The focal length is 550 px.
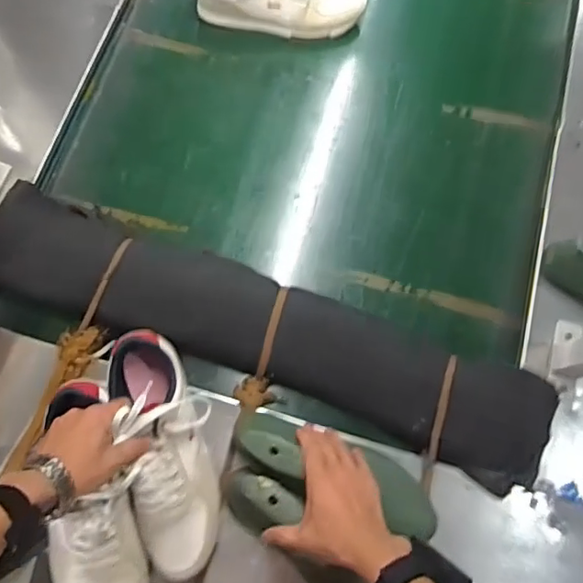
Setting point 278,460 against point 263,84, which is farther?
point 263,84

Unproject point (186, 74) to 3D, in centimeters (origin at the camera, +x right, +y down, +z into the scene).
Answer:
(-17.9, -37.0, 91.9)

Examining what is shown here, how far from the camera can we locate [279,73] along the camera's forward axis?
931 mm

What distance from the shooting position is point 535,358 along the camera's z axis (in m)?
0.790

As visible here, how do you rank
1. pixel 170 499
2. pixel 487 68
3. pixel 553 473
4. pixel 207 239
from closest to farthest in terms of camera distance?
pixel 170 499
pixel 553 473
pixel 207 239
pixel 487 68

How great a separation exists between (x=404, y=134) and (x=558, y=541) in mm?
630

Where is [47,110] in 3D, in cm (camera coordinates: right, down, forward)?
(-51.1, -37.9, 112.7)

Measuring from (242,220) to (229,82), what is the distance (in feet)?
0.815

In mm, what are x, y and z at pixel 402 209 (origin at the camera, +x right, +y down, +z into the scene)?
(180, -133, 887)

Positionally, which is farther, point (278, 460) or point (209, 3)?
point (209, 3)

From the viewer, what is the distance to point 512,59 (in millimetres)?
974

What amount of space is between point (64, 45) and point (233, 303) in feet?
2.265

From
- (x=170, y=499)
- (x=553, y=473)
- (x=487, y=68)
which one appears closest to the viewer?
(x=170, y=499)

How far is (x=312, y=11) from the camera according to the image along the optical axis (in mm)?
899

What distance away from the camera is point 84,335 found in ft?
2.460

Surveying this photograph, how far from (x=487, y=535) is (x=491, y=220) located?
0.456m

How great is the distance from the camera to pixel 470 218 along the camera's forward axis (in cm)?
88.2

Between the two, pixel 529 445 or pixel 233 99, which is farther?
pixel 233 99

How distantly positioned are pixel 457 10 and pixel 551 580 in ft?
3.067

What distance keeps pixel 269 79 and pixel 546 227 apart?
20.11 inches

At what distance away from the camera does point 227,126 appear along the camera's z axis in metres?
0.917

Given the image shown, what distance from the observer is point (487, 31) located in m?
0.991

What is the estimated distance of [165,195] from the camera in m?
0.895
